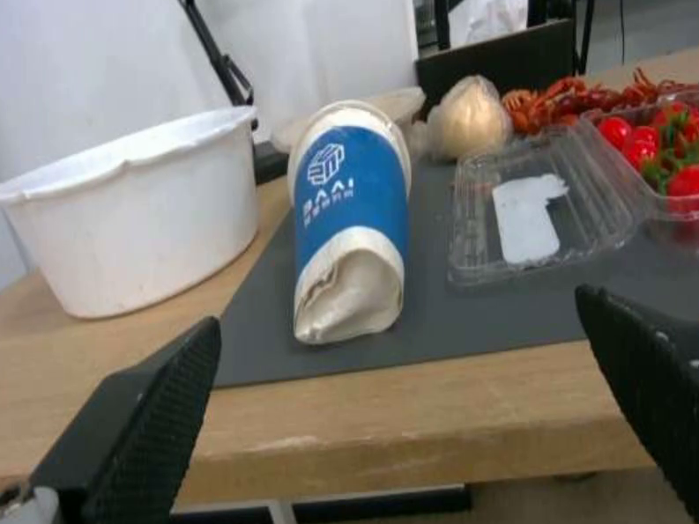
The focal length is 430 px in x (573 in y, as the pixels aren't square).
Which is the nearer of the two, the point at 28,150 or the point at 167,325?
the point at 167,325

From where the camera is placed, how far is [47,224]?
32.6 centimetres

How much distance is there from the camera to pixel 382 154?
0.285 m

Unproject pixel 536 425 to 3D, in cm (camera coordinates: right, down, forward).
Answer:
(7.5, 5.0, 16.9)

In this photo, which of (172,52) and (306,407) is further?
(172,52)

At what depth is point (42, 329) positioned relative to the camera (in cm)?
38.8

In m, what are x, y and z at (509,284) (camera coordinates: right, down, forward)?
(0.094, 0.011, 0.250)

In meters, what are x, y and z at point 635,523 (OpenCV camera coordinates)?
(0.650, 0.447, 0.939)

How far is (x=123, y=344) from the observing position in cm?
32.2

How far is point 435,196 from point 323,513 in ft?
3.112

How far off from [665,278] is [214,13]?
0.783 meters

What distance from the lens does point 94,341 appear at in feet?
1.115

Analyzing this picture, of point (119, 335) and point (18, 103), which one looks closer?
point (119, 335)

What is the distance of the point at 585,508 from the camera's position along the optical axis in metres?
0.996

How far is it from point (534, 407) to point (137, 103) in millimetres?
895

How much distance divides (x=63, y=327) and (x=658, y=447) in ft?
1.415

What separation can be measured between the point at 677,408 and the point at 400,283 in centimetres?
15.6

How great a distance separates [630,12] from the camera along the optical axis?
2399 mm

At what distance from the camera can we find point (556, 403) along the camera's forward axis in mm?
173

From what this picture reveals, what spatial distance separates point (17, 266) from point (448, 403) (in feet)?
3.631

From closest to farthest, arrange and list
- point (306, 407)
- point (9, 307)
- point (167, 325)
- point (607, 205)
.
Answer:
point (306, 407) < point (607, 205) < point (167, 325) < point (9, 307)

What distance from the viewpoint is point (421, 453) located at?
0.181 m

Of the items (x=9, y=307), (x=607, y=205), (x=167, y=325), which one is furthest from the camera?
(x=9, y=307)
